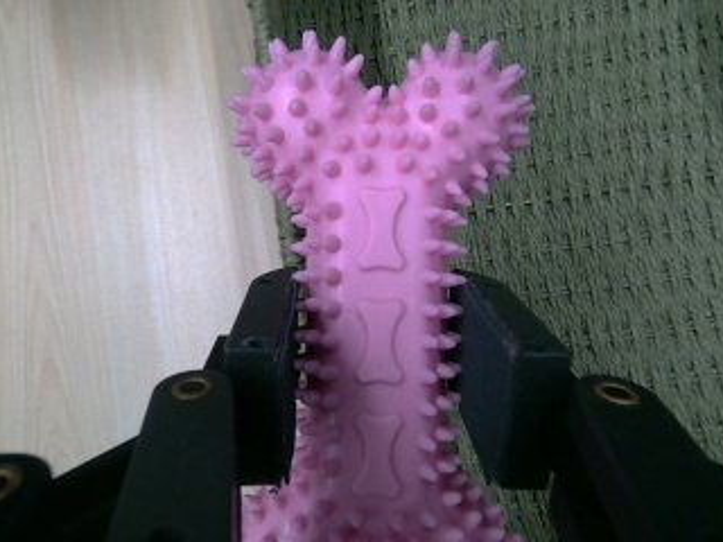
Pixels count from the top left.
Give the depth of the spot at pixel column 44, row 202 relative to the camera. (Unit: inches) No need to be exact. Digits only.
11
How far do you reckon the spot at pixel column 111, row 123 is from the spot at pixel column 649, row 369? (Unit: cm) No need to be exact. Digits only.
34
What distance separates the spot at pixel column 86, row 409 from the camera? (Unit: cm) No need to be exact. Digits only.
27
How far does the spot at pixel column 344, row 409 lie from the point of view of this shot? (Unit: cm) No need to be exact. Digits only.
8
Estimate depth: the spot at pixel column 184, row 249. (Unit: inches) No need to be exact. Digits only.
11
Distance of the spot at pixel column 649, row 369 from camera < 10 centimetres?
no
